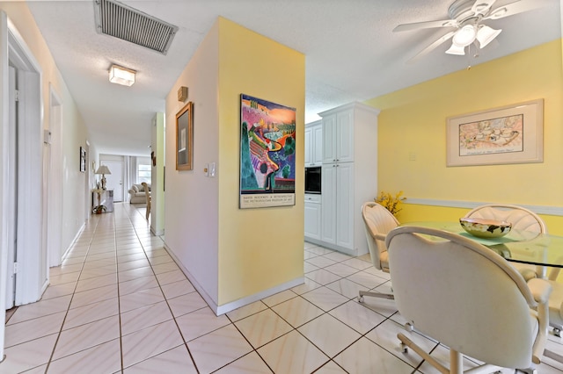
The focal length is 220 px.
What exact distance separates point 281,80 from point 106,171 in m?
8.31

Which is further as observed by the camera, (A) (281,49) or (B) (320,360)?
(A) (281,49)

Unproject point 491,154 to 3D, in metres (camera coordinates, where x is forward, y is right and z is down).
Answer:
(2.53, 2.40, -0.38)

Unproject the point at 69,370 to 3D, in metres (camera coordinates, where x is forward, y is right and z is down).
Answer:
(1.27, -1.21, 1.05)

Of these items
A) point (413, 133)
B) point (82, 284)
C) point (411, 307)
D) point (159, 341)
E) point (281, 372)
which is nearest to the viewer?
point (411, 307)

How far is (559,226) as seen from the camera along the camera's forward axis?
213cm

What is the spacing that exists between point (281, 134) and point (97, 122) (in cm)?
535

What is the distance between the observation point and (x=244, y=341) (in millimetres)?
1531

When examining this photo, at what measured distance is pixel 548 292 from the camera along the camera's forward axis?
3.44 ft

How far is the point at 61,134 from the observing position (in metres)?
2.76

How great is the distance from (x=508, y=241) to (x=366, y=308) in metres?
1.13

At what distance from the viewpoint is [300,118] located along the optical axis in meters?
2.39

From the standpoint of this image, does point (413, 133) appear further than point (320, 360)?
Yes

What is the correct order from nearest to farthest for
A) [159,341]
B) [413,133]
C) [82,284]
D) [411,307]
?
[411,307] < [159,341] < [82,284] < [413,133]

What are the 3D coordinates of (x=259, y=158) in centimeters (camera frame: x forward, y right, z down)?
(206, -20, -27)

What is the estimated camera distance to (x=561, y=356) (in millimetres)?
1326

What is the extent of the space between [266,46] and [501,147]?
9.09 feet

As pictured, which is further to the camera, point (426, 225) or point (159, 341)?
point (426, 225)

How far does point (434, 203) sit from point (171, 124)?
3867 mm

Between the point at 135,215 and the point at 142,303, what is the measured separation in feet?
19.6

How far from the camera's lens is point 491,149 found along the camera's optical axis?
99.8 inches

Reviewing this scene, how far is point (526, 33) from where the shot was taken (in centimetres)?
208

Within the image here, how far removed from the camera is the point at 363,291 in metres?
2.19
